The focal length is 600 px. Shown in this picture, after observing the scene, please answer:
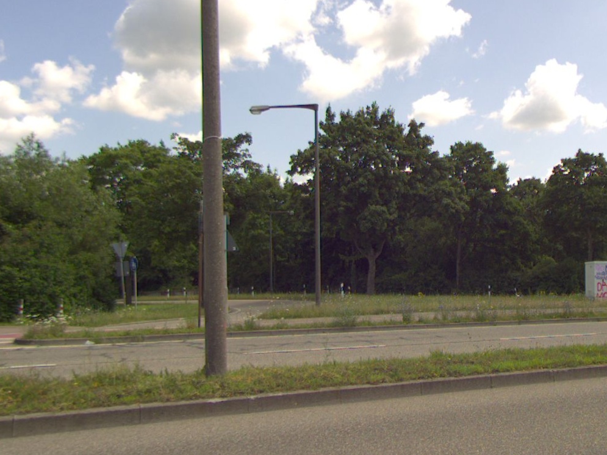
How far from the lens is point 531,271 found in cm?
5020

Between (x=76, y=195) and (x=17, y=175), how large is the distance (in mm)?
2862

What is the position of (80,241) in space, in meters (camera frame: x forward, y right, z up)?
(35.80, -12.25, -0.82)

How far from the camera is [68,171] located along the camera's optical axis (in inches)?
1415

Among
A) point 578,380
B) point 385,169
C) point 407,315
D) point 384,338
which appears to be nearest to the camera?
point 578,380

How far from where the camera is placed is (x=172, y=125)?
1430 inches

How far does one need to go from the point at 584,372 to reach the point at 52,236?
26.9 metres

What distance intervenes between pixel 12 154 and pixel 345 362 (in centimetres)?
3142

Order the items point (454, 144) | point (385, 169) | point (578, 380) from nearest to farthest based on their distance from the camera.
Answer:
point (578, 380)
point (385, 169)
point (454, 144)

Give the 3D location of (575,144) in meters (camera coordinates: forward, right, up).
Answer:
(49.03, 23.23, 6.87)

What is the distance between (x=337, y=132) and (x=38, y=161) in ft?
63.9

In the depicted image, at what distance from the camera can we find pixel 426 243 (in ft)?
196

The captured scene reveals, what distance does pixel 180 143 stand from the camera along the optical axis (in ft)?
121

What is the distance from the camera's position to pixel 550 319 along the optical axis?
54.3 feet

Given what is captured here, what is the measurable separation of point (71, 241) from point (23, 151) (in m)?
5.01

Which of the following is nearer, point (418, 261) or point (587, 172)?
point (587, 172)

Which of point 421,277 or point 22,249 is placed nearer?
point 22,249

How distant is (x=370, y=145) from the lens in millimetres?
42480

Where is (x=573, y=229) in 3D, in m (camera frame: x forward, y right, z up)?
(58.59, 27.78, -0.15)

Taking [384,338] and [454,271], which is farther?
[454,271]

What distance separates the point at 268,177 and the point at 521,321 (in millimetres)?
21055

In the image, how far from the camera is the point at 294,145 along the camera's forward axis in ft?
145

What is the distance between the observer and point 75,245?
35.9m
